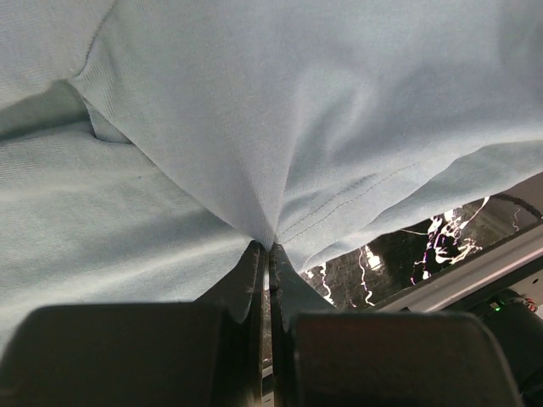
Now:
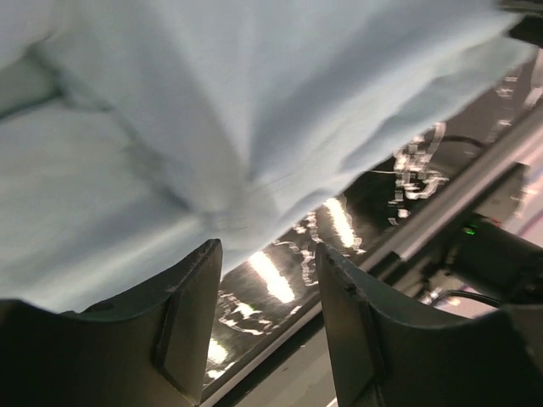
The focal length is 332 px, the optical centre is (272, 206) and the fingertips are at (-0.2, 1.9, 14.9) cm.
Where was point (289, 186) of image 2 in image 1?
[304, 237]
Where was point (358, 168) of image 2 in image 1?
[382, 229]
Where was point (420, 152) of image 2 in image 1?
[458, 219]
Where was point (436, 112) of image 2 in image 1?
[484, 186]
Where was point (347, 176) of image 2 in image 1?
[370, 234]
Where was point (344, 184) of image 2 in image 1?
[366, 241]
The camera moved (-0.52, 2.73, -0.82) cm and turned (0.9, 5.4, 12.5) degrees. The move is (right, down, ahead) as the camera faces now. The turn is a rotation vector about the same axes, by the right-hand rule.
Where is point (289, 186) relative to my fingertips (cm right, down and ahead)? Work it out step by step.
Match in image 1: (304, 237)
Lens distortion: small
Corrected for the turn = (304, 237) rotated by (-0.9, -5.4, -12.5) degrees = (279, 238)
Disparity in y = 238 - 186 = 52 px
Pixels from centre = 238 - 206 = 32 px
Depth = (focal length · move down - pixels from centre · move ahead) / disparity = (332 · 2.73 - 32 · (-0.82)) / 52 = (906.36 - (-26.24)) / 52 = 932.6 / 52 = 17.9 cm
Right of the camera = (x - centre x) · depth / focal length = (289 - 272) · 17.9 / 332 = 0.9 cm
Down from the camera = (y - centre y) · depth / focal length = (186 - 206) · 17.9 / 332 = -1.1 cm
Offset = (right, down, depth) - fingertips = (0.9, -1.1, 17.9) - (-0.2, 1.9, 14.9) = (1.1, -3.0, 3.0) cm
Would closing now pinch that exact spot? no
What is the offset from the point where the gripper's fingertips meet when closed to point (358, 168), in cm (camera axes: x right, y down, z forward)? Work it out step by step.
Match in image 1: (382, 229)
Lens distortion: small
Corrected for the turn = (382, 229) rotated by (-0.9, -5.4, -12.5) degrees = (351, 213)
Disparity in y = 213 - 168 = 45 px
Pixels from centre = 213 - 206 = 7 px
Depth = (focal length · move down - pixels from centre · move ahead) / disparity = (332 · 2.73 - 7 · (-0.82)) / 45 = (906.36 - (-5.74)) / 45 = 912.1 / 45 = 20.3 cm
Right of the camera = (x - centre x) · depth / focal length = (358 - 272) · 20.3 / 332 = 5.3 cm
Down from the camera = (y - centre y) · depth / focal length = (168 - 206) · 20.3 / 332 = -2.3 cm
Offset = (right, down, depth) - fingertips = (5.3, -2.3, 20.3) - (-0.2, 1.9, 14.9) = (5.5, -4.2, 5.4) cm
Would closing now pinch that exact spot? no
